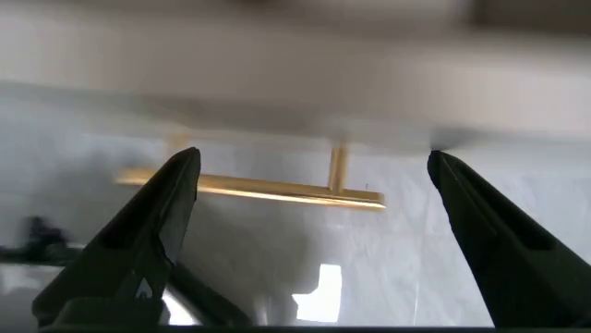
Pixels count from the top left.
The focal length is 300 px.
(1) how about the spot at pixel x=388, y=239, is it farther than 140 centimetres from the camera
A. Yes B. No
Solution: B.
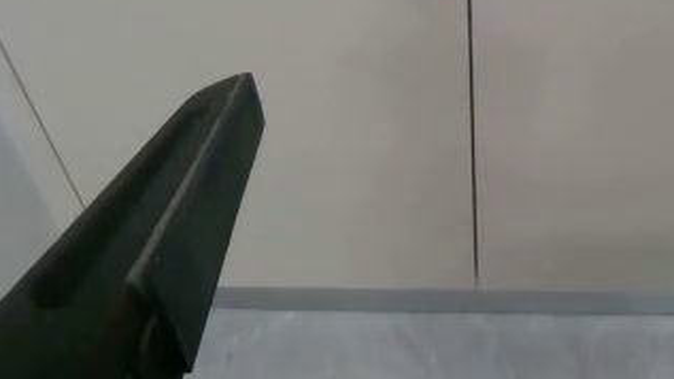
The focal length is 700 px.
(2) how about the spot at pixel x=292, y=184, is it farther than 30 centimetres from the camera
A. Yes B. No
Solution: A.
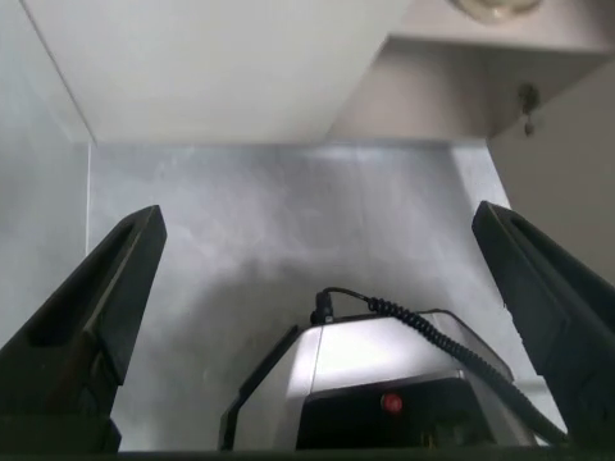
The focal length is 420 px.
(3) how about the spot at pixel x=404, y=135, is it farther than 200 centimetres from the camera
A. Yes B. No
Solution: B.
